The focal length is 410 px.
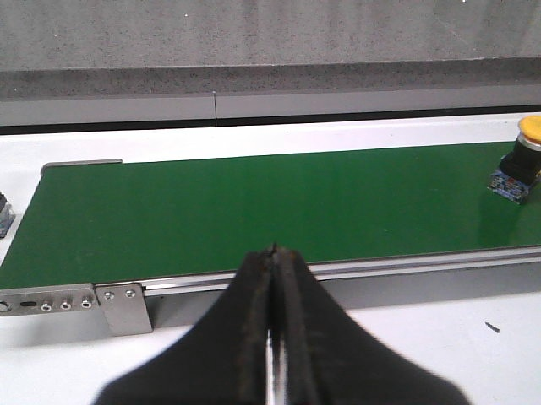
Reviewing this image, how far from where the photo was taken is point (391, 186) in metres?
0.408

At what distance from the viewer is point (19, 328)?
0.357 metres

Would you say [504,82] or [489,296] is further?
[504,82]

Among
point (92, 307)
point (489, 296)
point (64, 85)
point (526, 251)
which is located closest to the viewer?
point (92, 307)

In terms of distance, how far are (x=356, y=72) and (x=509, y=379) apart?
1.302ft

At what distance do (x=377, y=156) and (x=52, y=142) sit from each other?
0.426 metres

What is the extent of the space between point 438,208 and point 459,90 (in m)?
0.314

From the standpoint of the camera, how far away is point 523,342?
1.179ft

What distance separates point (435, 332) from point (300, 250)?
5.64 inches

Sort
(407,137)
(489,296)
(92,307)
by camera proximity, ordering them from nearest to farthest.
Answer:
1. (92,307)
2. (489,296)
3. (407,137)

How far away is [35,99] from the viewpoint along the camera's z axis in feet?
1.786

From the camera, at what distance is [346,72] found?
56.9cm

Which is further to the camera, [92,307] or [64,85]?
[64,85]

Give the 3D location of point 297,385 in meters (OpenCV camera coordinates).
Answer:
(0.004, 0.032, 0.067)

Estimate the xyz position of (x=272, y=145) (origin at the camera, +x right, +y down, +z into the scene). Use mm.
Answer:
(2, -53, 572)

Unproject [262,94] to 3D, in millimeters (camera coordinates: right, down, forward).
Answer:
(-12, -126, 580)

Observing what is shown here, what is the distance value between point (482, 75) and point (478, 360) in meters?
0.414

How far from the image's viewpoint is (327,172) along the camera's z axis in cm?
42.2

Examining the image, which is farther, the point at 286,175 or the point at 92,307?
the point at 286,175

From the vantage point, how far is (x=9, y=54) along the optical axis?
21.35 inches

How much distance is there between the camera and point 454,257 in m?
0.346

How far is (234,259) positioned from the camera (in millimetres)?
336

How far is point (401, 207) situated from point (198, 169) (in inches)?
7.94
